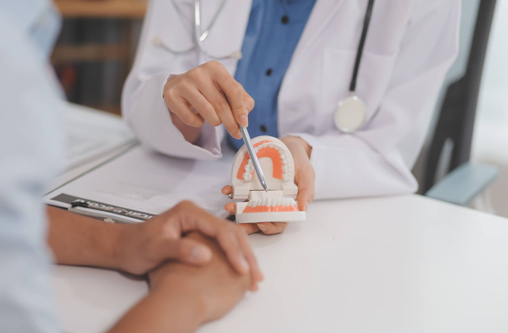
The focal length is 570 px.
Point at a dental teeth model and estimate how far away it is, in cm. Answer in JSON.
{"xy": [275, 183], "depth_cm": 64.6}
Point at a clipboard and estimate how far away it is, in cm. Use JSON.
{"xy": [144, 186], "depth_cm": 70.5}
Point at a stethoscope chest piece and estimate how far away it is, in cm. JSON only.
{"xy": [350, 114], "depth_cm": 79.8}
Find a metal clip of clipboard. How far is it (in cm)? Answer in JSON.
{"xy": [100, 214], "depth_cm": 61.2}
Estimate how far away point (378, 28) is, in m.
0.79
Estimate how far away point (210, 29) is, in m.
0.82
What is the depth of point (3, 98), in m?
0.38
